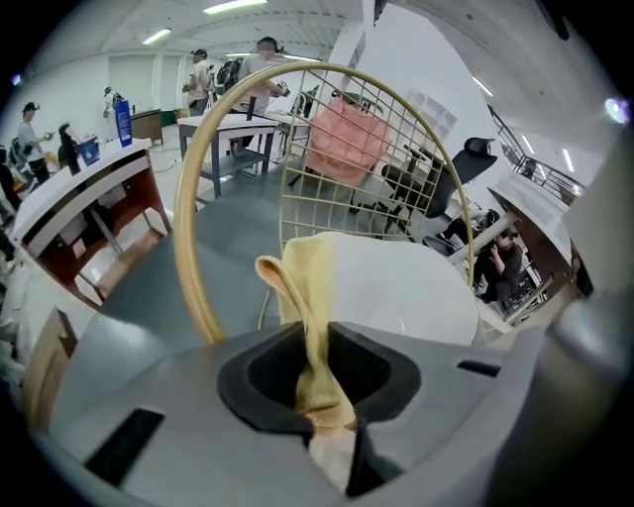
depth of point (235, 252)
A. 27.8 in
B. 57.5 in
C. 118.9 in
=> A
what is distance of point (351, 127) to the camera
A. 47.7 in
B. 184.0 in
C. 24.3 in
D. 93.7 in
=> A
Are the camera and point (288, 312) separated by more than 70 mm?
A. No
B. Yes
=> B
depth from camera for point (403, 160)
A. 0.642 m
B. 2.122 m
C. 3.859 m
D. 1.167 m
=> B
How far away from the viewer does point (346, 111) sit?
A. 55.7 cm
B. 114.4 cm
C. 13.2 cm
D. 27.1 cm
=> B
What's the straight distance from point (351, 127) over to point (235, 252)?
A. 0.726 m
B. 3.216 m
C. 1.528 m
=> C
